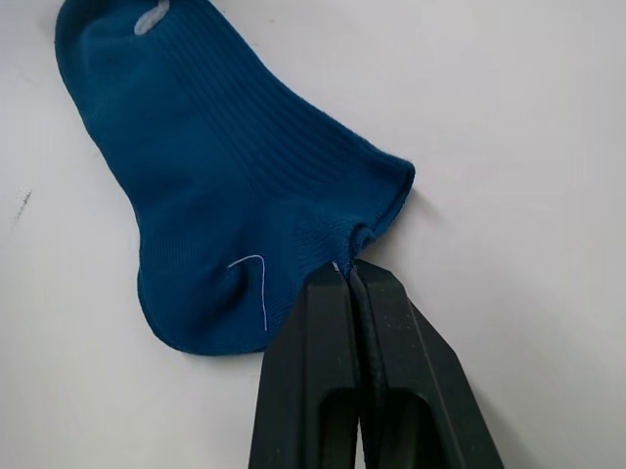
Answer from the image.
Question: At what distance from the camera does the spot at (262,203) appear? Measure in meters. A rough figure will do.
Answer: approximately 0.13 m

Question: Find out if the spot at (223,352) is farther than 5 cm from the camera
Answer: yep

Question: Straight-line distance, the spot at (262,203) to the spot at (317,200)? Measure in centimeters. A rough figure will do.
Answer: approximately 2 cm

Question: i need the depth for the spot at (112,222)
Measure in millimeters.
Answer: approximately 152 mm

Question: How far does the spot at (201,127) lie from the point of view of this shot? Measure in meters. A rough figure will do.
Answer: approximately 0.15 m

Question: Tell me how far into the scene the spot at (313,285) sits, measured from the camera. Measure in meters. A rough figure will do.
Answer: approximately 0.08 m

